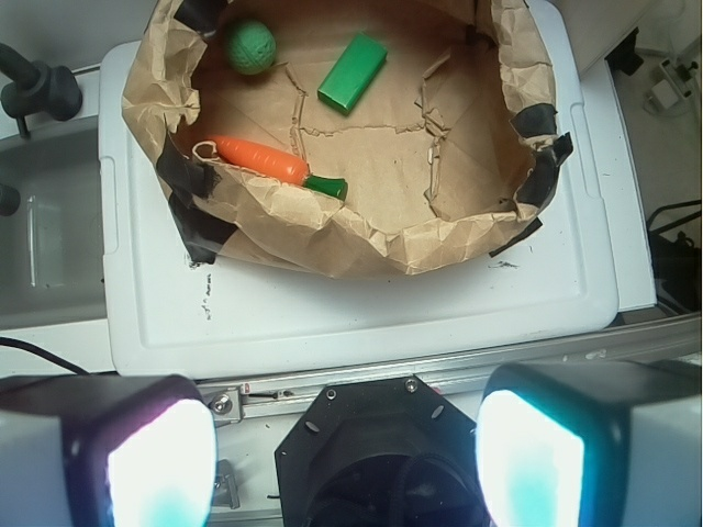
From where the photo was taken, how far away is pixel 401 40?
30.5cm

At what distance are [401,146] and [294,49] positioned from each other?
0.13 metres

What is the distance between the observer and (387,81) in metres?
0.31

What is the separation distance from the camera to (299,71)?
1.012 feet

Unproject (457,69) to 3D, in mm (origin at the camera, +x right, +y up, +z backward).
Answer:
(106, 170, -301)

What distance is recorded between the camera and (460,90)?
300 millimetres

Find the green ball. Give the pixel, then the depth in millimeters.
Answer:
(250, 47), 283 millimeters

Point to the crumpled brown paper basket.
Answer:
(441, 235)

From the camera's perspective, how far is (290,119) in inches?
12.02

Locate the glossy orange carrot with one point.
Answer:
[261, 159]

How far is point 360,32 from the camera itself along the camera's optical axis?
0.30 meters

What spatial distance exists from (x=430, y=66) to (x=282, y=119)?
0.14 m

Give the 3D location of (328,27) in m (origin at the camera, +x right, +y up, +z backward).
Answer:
(-0.004, 0.208, -0.303)

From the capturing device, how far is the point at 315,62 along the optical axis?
309mm

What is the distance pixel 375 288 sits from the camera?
0.31 metres

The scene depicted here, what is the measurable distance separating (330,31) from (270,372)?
0.978ft

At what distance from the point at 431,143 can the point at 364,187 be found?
6.9cm
